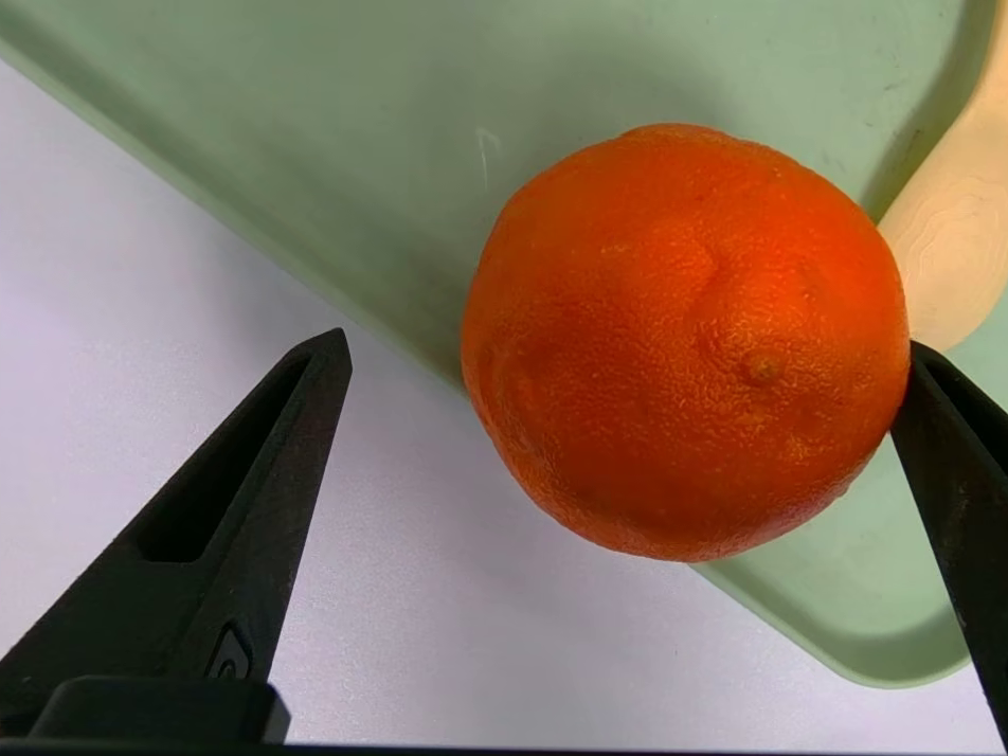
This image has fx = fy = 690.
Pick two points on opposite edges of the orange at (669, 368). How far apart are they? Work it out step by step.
Physical size ≈ 6.3 cm
Edge pixels: (585, 537), (778, 153)
Size in pixels = √((778 - 585)² + (537 - 153)²) = 430 px
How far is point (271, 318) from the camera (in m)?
0.152
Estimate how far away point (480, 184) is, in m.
0.151
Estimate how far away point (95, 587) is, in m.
0.069
